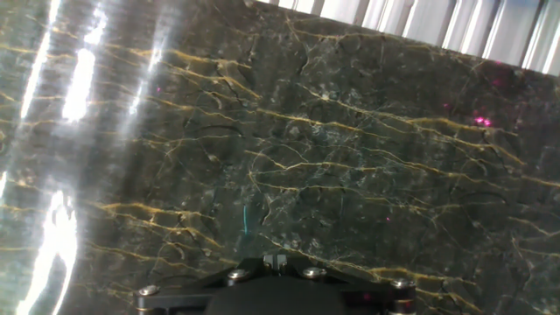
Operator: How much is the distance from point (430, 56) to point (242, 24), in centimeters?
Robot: 16.6 cm.
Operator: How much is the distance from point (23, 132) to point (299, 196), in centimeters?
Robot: 24.7 cm.
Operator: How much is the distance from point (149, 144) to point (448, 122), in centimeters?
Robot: 26.3 cm.
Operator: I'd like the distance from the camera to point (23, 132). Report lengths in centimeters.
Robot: 34.5 cm.
